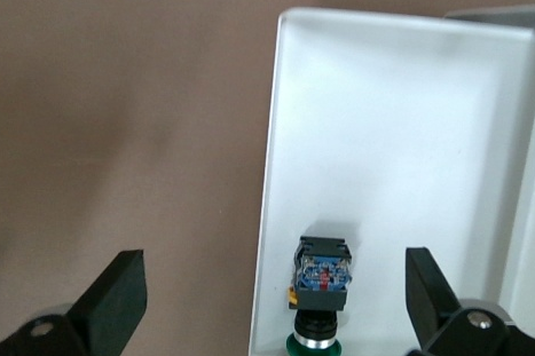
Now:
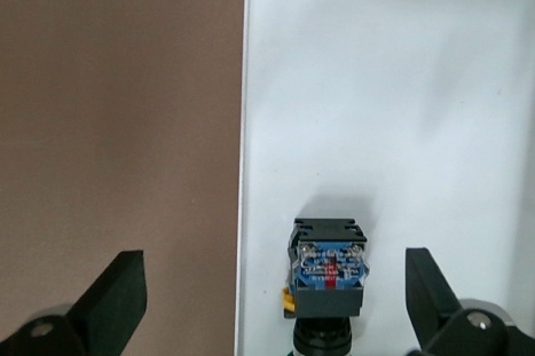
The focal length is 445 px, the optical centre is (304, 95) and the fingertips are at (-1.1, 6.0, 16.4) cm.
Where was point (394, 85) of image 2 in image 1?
[380, 144]
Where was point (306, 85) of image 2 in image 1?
[315, 140]
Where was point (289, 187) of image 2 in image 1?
[298, 213]
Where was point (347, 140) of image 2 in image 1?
[342, 182]
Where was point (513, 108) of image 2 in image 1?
[469, 165]
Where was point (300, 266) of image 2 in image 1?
[303, 272]
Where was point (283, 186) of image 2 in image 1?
[293, 212]
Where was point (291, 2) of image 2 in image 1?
[308, 80]
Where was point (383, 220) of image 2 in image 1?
[365, 242]
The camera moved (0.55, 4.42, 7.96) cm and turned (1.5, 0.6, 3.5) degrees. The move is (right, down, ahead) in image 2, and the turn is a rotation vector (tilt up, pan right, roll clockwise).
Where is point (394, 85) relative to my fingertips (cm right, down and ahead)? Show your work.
Same point in image 1: (380, 144)
Lens distortion: small
Without the rotation = (380, 144) rotated by (-1.5, -0.6, -3.5) degrees = (379, 151)
Parallax in y = 151 - 85 = 66 px
Pixels from centre = 151 - 95 = 56 px
Depth = (focal length * move down - pixels from centre * move ahead) / parallax = (445 * 4.42 - 56 * 7.96) / 66 = (1966.9 - 445.76) / 66 = 1521.14 / 66 = 23.0 cm
Right of the camera = (x - centre x) * depth / focal length = (394 - 304) * 23.0 / 445 = 4.7 cm
Down from the camera = (y - centre y) * depth / focal length = (85 - 95) * 23.0 / 445 = -0.5 cm
Offset = (right, down, depth) - fingertips = (4.7, -0.5, 23.0) - (-1.1, 6.0, 16.4) = (5.8, -6.5, 6.6) cm
Between the fingers? no
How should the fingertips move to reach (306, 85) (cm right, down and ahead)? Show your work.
Same point in image 1: (315, 140)
Lens distortion: small
Without the rotation = (315, 140) rotated by (-1.5, -0.6, -3.5) degrees = (313, 151)
Parallax in y = 151 - 85 = 66 px
Pixels from centre = 151 - 95 = 56 px
Depth = (focal length * move down - pixels from centre * move ahead) / parallax = (445 * 4.42 - 56 * 7.96) / 66 = (1966.9 - 445.76) / 66 = 1521.14 / 66 = 23.0 cm
Right of the camera = (x - centre x) * depth / focal length = (306 - 304) * 23.0 / 445 = 0.1 cm
Down from the camera = (y - centre y) * depth / focal length = (85 - 95) * 23.0 / 445 = -0.5 cm
Offset = (right, down, depth) - fingertips = (0.1, -0.5, 23.0) - (-1.1, 6.0, 16.4) = (1.2, -6.5, 6.6) cm
Between the fingers? no
